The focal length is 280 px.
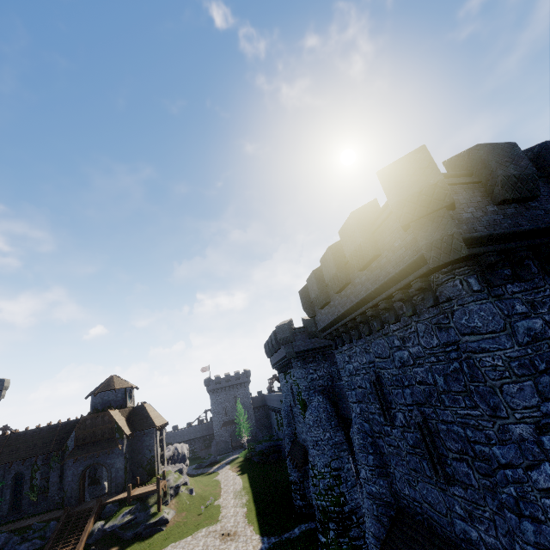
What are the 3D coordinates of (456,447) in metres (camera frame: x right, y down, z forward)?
(5.19, 4.92, 7.86)

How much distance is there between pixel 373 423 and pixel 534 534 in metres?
6.89

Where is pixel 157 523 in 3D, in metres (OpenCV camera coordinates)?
(-12.21, 25.90, 28.62)

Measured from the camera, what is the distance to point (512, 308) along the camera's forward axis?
22.8ft

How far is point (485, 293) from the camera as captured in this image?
700 cm

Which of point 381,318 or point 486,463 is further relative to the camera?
point 381,318

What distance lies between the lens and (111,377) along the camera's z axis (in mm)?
40844

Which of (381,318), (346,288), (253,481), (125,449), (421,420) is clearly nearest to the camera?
(421,420)

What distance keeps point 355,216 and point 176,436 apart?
75.5m

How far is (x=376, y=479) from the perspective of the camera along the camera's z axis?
39.7ft

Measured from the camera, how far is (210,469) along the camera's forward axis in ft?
168

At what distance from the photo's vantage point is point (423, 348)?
8617mm

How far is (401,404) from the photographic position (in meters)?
10.1

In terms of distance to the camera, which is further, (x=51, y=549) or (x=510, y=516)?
(x=51, y=549)

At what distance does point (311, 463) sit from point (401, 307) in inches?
757

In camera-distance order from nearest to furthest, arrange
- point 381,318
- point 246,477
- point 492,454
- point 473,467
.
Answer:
point 492,454, point 473,467, point 381,318, point 246,477

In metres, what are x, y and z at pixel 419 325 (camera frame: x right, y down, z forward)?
(4.54, 1.58, 8.62)

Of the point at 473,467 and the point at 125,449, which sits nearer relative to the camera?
the point at 473,467

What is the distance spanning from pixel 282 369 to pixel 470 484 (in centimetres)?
2371

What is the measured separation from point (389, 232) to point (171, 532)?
3673 centimetres

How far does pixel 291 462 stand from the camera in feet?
95.0

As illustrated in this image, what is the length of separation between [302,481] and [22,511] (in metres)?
33.3

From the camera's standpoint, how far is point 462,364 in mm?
7266
